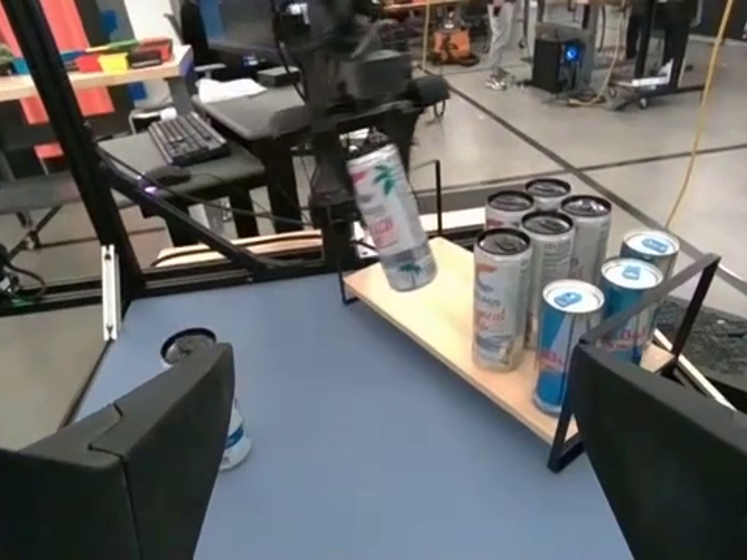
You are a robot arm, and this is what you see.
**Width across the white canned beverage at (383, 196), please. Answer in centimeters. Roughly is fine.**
6 cm

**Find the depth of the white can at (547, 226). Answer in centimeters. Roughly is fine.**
53 cm

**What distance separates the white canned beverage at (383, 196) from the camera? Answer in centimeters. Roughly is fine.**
51 cm

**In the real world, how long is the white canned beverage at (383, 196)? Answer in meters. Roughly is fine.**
0.15 m

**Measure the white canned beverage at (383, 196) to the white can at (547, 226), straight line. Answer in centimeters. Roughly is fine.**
18 cm

